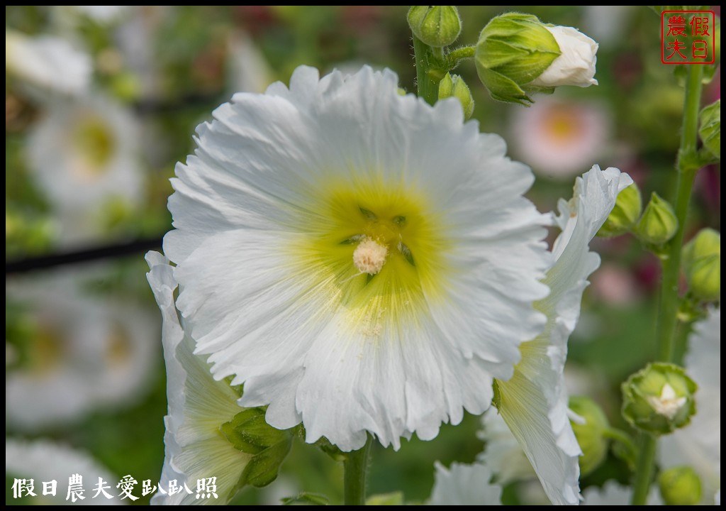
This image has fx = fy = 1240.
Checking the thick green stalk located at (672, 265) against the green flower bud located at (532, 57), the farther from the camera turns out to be the thick green stalk.
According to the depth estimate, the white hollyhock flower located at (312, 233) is 33.2 cm from the camera.
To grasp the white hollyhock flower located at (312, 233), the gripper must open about 9.8 cm.
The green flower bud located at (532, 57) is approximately 2.2 cm in width.
